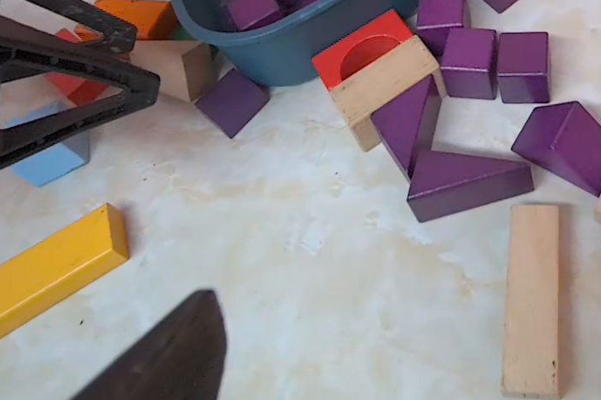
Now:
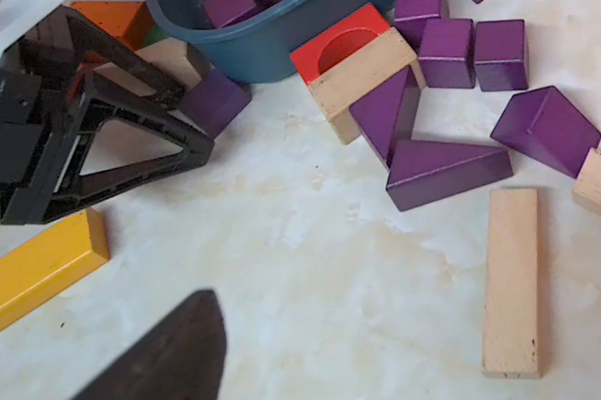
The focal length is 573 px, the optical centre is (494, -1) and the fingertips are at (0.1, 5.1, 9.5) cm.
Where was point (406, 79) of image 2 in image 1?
[428, 88]
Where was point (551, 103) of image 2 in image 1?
[574, 118]
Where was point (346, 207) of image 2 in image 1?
[365, 215]
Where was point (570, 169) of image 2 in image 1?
[592, 187]
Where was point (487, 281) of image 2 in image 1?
[507, 298]
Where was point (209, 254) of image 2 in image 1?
[228, 257]
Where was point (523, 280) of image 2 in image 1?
[544, 298]
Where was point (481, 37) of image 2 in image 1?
[504, 48]
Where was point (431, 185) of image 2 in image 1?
[452, 197]
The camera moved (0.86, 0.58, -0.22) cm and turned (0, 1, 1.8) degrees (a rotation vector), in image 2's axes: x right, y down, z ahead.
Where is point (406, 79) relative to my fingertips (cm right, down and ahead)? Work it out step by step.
In image 1: (428, 88)
Lens distortion: small
Without the rotation = (428, 88) rotated by (0, -1, -1.8) degrees = (421, 90)
Shift in x = 421 - 406 = 15 px
Pixels from centre = 421 - 494 = -73 px
Depth = (focal length * move right - pixels from centre * move ahead) / shift = (573 * 0.86 - (-73) * (-0.22)) / 15 = (492.78 - 16.06) / 15 = 476.72 / 15 = 31.8 cm
Right of the camera ~ -4.9 cm
Down from the camera ~ 4.2 cm
From the fingertips = (right, down, depth) - fingertips = (-4.9, 4.2, 31.8) - (0.1, 5.1, 9.5) = (-5.0, -0.9, 22.3) cm
Would closing now pinch that exact spot? no
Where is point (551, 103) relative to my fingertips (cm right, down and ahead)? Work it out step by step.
In image 1: (574, 118)
Lens distortion: small
Without the rotation = (574, 118) rotated by (0, -1, -1.8) degrees = (568, 115)
Shift in x = 568 - 551 = 17 px
Pixels from centre = 568 - 494 = 74 px
Depth = (focal length * move right - pixels from centre * move ahead) / shift = (573 * 0.86 - 74 * (-0.22)) / 17 = (492.78 - (-16.28)) / 17 = 509.06 / 17 = 29.9 cm
Right of the camera ~ 3.0 cm
Down from the camera ~ 5.1 cm
From the fingertips = (right, down, depth) - fingertips = (3.0, 5.1, 29.9) - (0.1, 5.1, 9.5) = (2.9, 0.0, 20.4) cm
Would closing now pinch that exact spot? no
